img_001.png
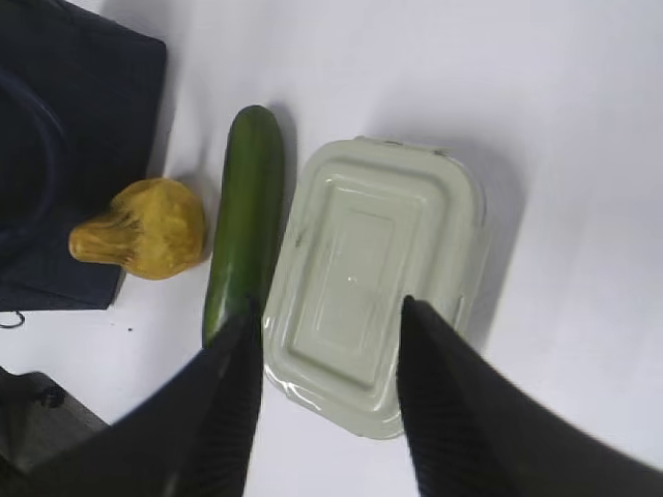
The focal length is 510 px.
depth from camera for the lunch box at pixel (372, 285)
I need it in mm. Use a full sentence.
Seen from the camera, the lunch box at pixel (372, 285) lies at a depth of 249 millimetres.
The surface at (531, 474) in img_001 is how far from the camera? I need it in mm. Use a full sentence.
The estimated depth of the surface at (531, 474) in img_001 from the camera is 62 millimetres.
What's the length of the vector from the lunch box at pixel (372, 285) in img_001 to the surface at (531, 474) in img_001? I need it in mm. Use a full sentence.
The actual distance between the lunch box at pixel (372, 285) in img_001 and the surface at (531, 474) in img_001 is close to 187 millimetres.
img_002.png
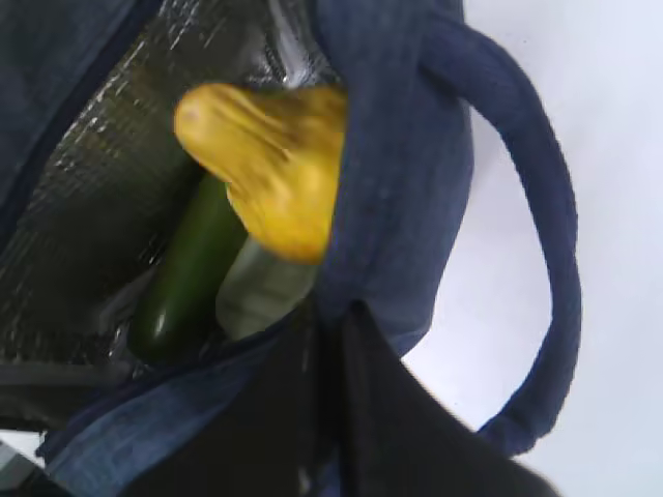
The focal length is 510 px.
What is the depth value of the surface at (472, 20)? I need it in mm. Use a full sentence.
The surface at (472, 20) appears at a camera distance of 337 millimetres.
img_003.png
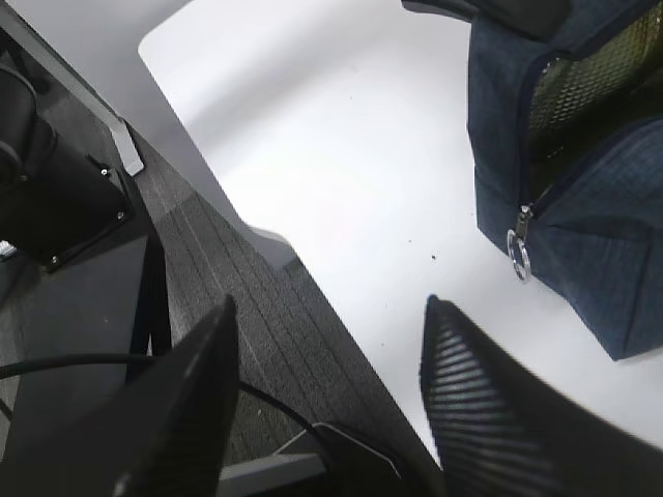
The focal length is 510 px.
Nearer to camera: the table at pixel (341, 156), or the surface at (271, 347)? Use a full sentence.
Of the table at pixel (341, 156) and the surface at (271, 347), the shallower in depth is the table at pixel (341, 156).
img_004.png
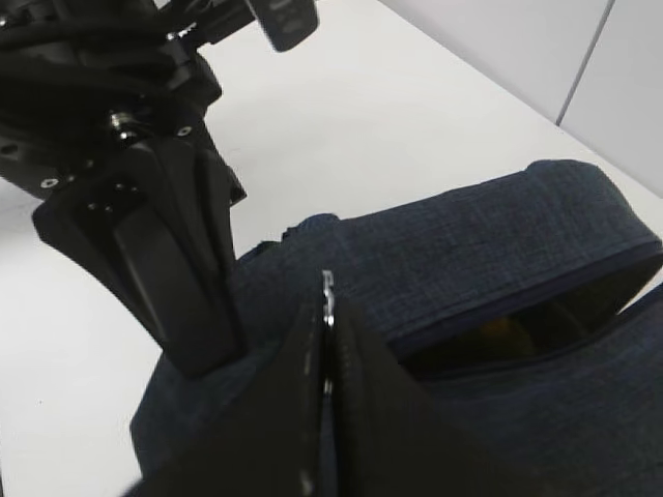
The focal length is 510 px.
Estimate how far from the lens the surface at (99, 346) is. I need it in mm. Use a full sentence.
The camera sees the surface at (99, 346) at a depth of 390 millimetres.
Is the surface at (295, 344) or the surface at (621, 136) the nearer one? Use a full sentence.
For the surface at (295, 344) versus the surface at (621, 136), closer to the camera is the surface at (295, 344).
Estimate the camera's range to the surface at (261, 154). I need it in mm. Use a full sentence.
The camera's distance to the surface at (261, 154) comes out to 552 millimetres.
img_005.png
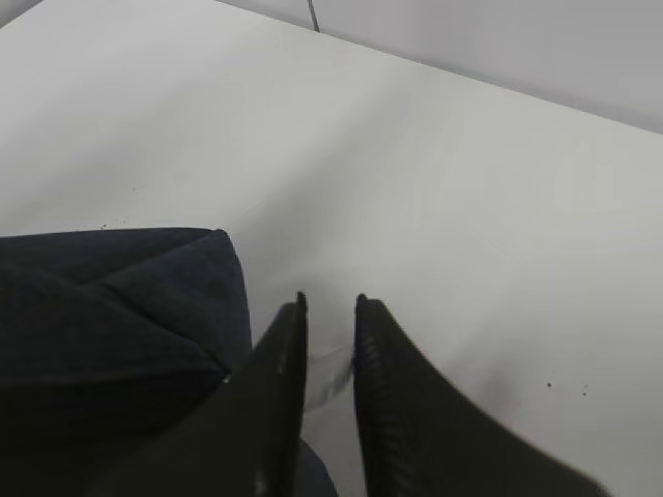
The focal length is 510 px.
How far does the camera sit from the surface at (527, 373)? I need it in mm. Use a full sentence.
The surface at (527, 373) lies at roughly 235 millimetres from the camera.
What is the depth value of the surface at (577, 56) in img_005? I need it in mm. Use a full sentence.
The camera depth at the surface at (577, 56) in img_005 is 305 millimetres.
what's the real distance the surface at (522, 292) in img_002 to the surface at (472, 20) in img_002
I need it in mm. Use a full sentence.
The surface at (522, 292) in img_002 and the surface at (472, 20) in img_002 sit about 181 millimetres from each other.
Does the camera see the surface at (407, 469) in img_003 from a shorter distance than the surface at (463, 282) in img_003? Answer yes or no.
No
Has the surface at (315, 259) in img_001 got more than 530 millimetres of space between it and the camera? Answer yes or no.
No
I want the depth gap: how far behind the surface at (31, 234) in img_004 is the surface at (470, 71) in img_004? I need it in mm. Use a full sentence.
The depth gap between the surface at (31, 234) in img_004 and the farther surface at (470, 71) in img_004 is 202 millimetres.
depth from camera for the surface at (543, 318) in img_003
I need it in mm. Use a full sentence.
Seen from the camera, the surface at (543, 318) in img_003 lies at a depth of 336 millimetres.
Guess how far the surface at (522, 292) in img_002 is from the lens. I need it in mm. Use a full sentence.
The z-distance from the camera to the surface at (522, 292) in img_002 is 328 millimetres.
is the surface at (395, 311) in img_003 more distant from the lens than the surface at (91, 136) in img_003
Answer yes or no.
No
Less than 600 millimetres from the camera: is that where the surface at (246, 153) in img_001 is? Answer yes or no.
Yes
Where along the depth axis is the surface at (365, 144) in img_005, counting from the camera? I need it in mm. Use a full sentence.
The image puts the surface at (365, 144) in img_005 at a depth of 353 millimetres.
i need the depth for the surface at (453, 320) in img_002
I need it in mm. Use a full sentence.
The surface at (453, 320) in img_002 appears at a camera distance of 331 millimetres.
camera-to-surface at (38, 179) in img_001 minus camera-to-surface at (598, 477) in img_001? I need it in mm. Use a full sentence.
Seen from the camera, the surface at (38, 179) in img_001 lies further off than the surface at (598, 477) in img_001 by about 281 millimetres.
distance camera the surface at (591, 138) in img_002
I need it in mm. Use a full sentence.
The camera depth at the surface at (591, 138) in img_002 is 328 millimetres.
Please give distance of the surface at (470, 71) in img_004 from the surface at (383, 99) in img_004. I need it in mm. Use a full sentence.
The surface at (470, 71) in img_004 and the surface at (383, 99) in img_004 sit about 135 millimetres from each other.
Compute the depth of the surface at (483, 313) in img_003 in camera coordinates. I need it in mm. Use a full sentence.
From the lens, the surface at (483, 313) in img_003 is about 353 millimetres away.
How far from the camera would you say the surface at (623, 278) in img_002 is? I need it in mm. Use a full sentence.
Relative to the camera, the surface at (623, 278) in img_002 sits at a depth of 323 millimetres.
